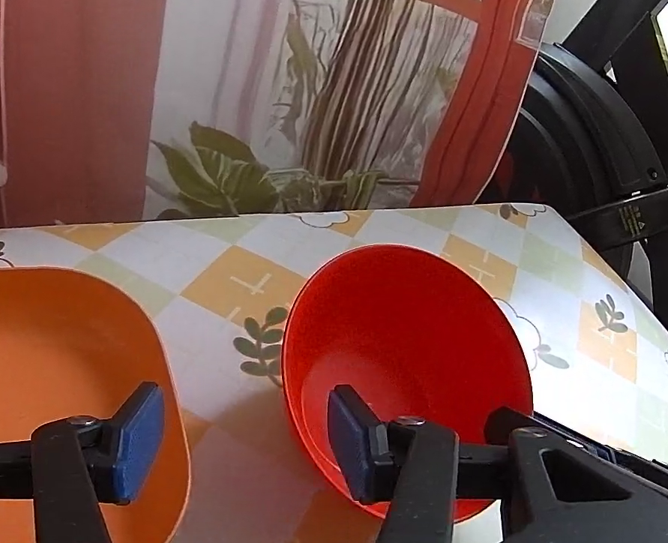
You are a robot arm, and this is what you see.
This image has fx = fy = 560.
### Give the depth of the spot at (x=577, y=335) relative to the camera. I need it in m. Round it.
0.36 meters from the camera.

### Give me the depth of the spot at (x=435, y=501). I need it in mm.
Depth: 76 millimeters.

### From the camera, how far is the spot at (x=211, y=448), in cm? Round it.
It's 23 centimeters away.

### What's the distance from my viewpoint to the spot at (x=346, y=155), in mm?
Its depth is about 521 millimeters.

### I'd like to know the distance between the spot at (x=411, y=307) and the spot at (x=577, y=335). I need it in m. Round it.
It's about 0.18 meters.

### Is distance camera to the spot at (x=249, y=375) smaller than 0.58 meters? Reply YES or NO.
YES

